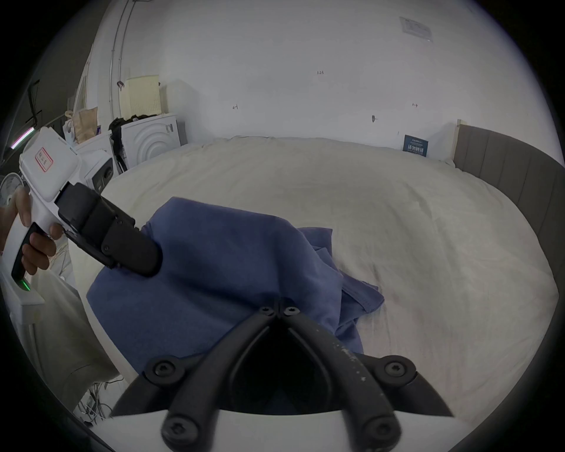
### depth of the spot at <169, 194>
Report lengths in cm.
30.5 cm

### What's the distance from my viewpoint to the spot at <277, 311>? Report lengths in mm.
88 mm

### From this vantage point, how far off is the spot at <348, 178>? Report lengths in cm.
32.6 cm

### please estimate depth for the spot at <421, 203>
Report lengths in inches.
9.5 in

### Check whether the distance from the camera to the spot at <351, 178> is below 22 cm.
No

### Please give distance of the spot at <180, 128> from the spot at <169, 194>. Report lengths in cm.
156.7 cm

